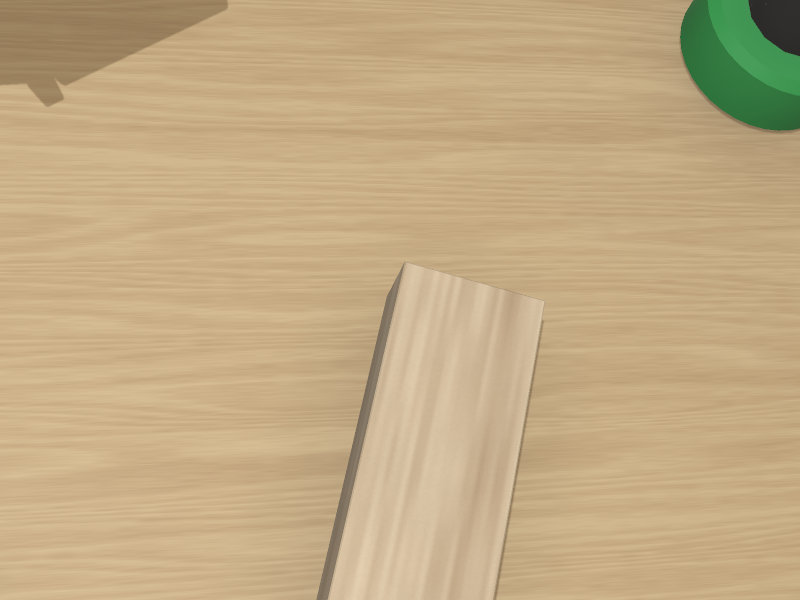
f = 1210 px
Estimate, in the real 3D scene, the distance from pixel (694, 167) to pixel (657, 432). 0.117 metres
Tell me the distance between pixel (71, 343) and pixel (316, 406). 0.087 metres
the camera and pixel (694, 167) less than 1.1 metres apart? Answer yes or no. Yes
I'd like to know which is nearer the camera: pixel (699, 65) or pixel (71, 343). Pixel (71, 343)
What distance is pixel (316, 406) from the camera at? 0.426 metres
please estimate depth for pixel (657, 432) 0.449 metres
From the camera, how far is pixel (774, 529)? 0.445 metres
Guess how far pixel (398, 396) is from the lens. 0.398 metres
